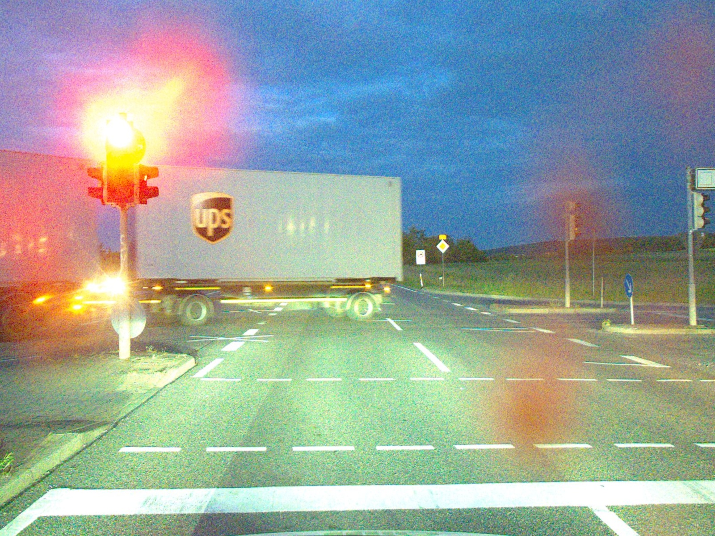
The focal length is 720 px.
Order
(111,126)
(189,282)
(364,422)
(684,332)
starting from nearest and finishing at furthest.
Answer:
(364,422)
(111,126)
(684,332)
(189,282)

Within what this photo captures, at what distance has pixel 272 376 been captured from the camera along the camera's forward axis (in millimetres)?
10088

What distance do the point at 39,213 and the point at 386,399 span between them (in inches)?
433

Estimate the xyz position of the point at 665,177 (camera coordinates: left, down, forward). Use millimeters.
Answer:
(-7783, -2170, 18371)

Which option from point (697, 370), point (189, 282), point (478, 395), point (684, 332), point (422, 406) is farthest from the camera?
point (189, 282)

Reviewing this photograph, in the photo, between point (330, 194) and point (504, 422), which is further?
point (330, 194)

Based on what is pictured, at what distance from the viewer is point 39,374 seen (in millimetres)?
9423

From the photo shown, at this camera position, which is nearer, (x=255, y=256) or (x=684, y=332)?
(x=684, y=332)

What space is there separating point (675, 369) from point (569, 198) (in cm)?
1560

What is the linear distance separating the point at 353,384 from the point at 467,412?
7.30 ft

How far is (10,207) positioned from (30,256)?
109 centimetres

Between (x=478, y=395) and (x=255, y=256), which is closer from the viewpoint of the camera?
(x=478, y=395)

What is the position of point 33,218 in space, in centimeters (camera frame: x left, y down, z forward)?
(719, -105, 1588)

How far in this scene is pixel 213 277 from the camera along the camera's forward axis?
1897cm

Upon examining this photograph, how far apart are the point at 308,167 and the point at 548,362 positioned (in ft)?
32.4

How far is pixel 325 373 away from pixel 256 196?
9678 mm

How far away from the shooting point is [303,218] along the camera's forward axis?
19754mm

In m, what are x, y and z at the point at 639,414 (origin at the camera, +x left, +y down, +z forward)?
(-2.95, 1.46, 7.62)

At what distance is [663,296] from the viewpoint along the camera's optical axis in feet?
105

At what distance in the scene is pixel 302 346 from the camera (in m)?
13.8

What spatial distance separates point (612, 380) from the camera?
10.0 metres

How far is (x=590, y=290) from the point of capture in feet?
111

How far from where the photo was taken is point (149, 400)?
26.8ft
